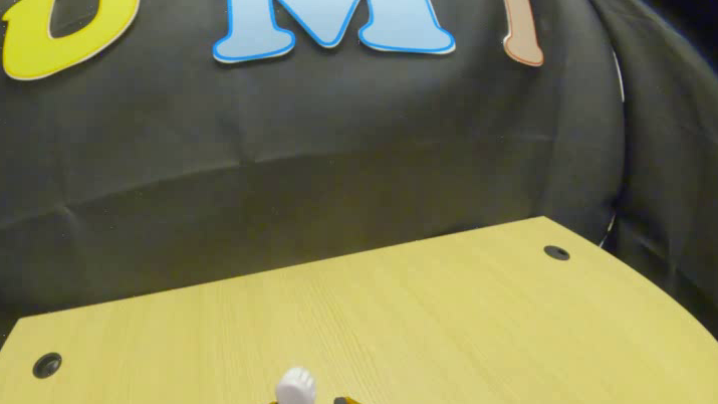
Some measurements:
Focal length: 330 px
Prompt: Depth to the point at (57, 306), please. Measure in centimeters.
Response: roughly 36.0cm

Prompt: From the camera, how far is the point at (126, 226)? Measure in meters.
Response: roughly 0.396m

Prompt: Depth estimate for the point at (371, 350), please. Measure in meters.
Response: roughly 0.324m

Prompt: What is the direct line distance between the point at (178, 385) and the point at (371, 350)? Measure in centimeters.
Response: roughly 22.3cm

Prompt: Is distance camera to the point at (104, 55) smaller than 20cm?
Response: nope

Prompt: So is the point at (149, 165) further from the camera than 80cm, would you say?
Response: nope

